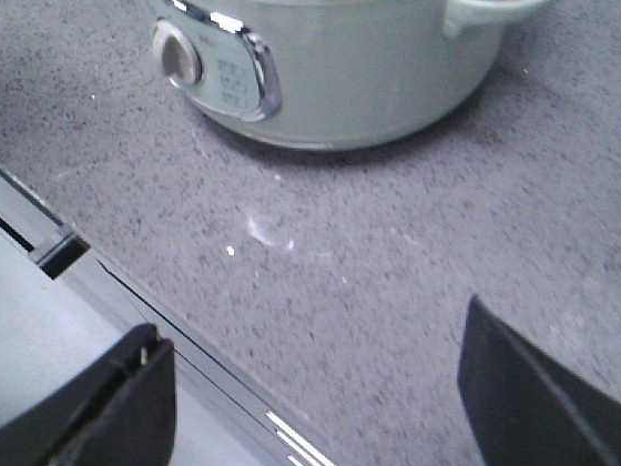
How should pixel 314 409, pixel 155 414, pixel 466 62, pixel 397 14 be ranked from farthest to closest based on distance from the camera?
pixel 466 62, pixel 314 409, pixel 397 14, pixel 155 414

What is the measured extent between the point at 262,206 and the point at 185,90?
0.09 meters

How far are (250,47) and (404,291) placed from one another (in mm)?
161

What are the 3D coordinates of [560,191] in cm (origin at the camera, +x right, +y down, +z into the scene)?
(15.9, -2.7, 35.1)

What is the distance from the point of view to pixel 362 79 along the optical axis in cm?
29.5

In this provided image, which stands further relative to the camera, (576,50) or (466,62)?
(576,50)

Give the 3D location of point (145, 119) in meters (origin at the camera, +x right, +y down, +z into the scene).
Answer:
(-0.123, -0.085, 0.404)

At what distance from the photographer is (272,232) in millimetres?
347

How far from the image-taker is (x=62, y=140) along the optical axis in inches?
15.62

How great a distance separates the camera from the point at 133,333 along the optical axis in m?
0.11

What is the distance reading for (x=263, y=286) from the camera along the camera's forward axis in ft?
1.07

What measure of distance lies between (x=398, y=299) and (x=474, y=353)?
0.21 meters

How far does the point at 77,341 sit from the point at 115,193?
99.2 cm

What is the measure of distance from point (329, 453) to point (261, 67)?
0.20 metres

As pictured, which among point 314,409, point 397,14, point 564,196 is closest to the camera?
point 397,14

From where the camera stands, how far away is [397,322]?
0.31 metres

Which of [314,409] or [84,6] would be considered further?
[84,6]

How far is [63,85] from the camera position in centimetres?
42.7

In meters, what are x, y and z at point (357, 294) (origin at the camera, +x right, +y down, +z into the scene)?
(0.028, 0.036, 0.322)

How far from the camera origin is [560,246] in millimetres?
331

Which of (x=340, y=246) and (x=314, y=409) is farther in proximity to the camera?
(x=340, y=246)

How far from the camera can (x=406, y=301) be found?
31.8cm

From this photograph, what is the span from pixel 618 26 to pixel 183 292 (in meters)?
0.39
